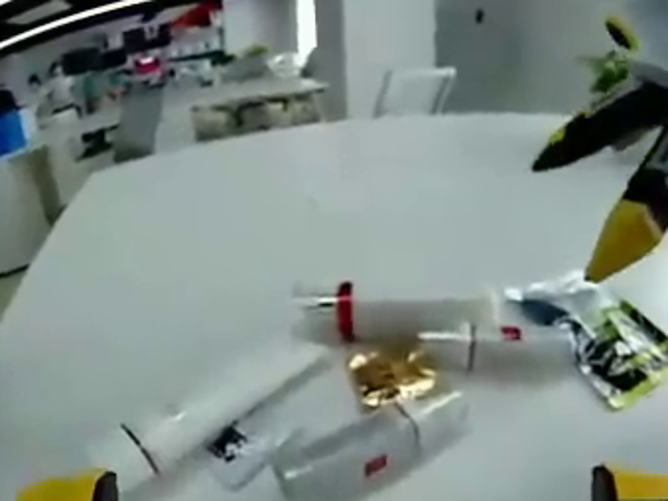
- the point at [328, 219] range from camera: 547 millimeters.
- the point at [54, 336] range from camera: 355 millimeters.
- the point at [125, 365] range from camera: 314 millimeters.
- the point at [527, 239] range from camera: 471 millimeters.
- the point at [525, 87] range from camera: 2553 millimeters.
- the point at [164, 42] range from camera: 4090 millimeters.
